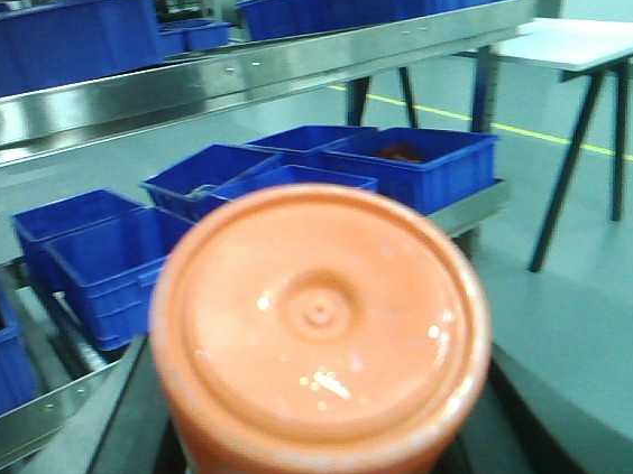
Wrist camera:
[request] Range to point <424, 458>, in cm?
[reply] 7.6
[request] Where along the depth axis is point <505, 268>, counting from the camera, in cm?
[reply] 253.2
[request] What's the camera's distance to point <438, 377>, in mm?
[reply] 78
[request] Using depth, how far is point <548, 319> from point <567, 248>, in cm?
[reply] 58.4
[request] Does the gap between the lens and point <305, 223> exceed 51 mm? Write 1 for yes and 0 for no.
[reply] 1
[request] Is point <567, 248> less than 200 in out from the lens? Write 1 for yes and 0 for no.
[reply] 1
